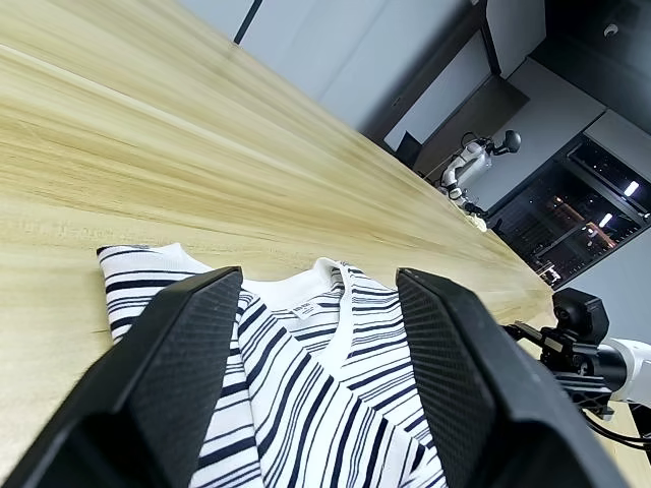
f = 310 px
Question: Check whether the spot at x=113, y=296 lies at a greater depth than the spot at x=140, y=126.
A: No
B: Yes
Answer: A: No

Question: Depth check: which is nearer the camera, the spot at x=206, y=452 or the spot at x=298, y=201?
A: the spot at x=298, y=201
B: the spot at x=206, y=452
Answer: B: the spot at x=206, y=452

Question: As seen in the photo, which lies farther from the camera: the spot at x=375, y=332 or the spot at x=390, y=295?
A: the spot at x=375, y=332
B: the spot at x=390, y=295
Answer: B: the spot at x=390, y=295

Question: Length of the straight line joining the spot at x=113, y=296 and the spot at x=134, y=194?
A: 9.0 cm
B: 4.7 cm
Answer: A: 9.0 cm

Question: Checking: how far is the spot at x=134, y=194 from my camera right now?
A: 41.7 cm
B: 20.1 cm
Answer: B: 20.1 cm

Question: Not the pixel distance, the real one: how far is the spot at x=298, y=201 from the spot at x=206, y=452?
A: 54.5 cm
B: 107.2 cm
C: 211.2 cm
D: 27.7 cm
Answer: D: 27.7 cm

